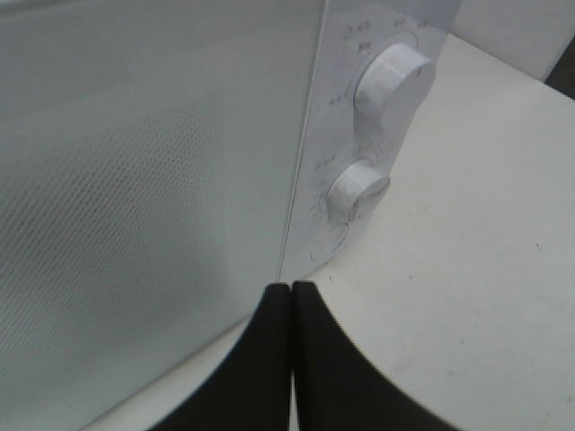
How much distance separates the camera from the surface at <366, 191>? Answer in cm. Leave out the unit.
28.1
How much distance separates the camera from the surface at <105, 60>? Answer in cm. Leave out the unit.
12.4
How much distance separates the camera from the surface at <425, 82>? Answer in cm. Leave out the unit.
23.8
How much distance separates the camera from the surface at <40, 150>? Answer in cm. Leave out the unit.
12.6
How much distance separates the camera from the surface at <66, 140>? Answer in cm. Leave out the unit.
13.0
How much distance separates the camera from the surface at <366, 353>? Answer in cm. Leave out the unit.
32.1
